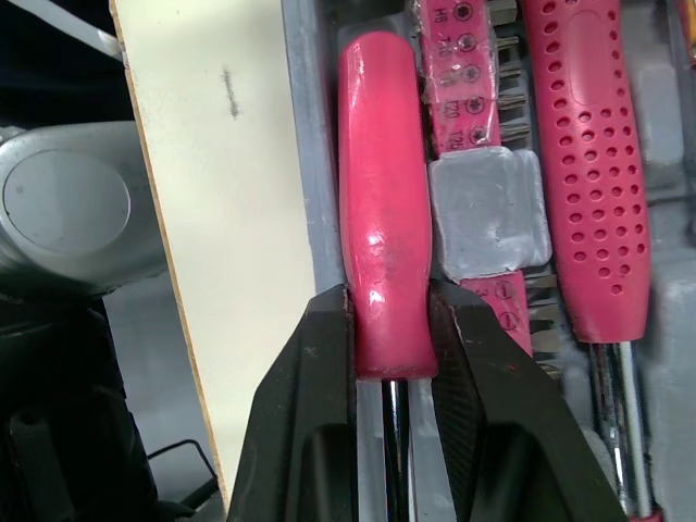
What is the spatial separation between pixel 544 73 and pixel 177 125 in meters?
0.108

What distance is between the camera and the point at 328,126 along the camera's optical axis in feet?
0.353

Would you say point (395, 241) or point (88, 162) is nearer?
point (395, 241)

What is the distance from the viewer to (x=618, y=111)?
0.322 ft

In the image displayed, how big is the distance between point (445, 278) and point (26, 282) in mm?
215

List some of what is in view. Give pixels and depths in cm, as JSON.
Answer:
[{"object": "pink screwdriver handle", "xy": [382, 227], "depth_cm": 9.0}]

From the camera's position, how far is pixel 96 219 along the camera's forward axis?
0.706 feet

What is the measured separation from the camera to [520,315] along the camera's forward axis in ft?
0.340

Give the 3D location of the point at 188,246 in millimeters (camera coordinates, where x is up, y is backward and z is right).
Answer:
(5, -139, -52)

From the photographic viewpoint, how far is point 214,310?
0.139 meters

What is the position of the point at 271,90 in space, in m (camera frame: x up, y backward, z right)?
(0.052, -0.130, -0.023)

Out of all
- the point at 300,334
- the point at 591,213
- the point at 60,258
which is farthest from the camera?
the point at 60,258

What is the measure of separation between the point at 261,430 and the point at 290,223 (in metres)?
0.080

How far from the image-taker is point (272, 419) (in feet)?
0.203

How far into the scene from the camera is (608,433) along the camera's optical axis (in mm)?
105

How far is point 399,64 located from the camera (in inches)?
3.93
